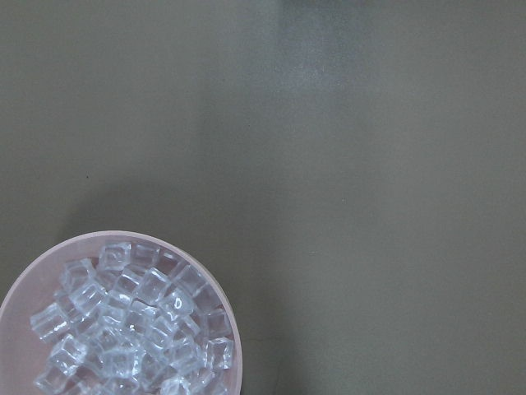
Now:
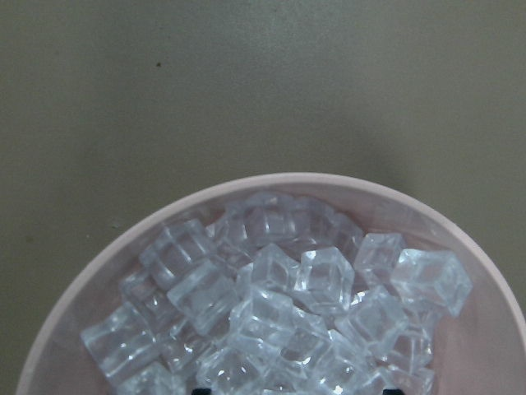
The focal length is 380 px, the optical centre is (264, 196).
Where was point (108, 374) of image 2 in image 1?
[41, 339]
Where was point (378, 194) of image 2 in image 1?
[138, 237]
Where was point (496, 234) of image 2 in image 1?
[304, 254]
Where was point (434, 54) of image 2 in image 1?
[243, 147]
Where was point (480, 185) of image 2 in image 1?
[287, 223]
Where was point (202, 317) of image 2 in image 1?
[87, 309]
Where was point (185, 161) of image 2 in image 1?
[103, 228]
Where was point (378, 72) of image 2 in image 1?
[209, 162]
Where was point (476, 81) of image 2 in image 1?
[274, 158]
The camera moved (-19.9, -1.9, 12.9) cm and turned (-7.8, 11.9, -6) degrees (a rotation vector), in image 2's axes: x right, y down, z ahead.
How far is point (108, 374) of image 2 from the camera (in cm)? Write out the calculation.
Same point in image 1: (41, 339)
Lens distortion: small
With the camera's turn undone = (41, 339) rotated by (7.8, -11.9, 6) degrees = (-83, 270)
Shift in x = -83 − 108 = -191 px
Pixels from centre = -83 − 264 = -347 px
Depth = (focal length × move right − pixels from centre × move ahead) / shift = (380 × (-19.9) − (-347) × 12.9) / (-191) = (-7562 − (-4476.3)) / (-191) = -3085.7 / (-191) = 16.2 cm
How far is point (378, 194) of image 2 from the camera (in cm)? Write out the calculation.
Same point in image 1: (138, 237)
Lens distortion: small
With the camera's turn undone = (138, 237) rotated by (7.8, -11.9, 6) degrees = (42, 167)
Shift in x = 42 − 378 = -336 px
Pixels from centre = 42 − 264 = -222 px
Depth = (focal length × move right − pixels from centre × move ahead) / shift = (380 × (-19.9) − (-222) × 12.9) / (-336) = (-7562 − (-2863.8)) / (-336) = -4698.2 / (-336) = 14.0 cm
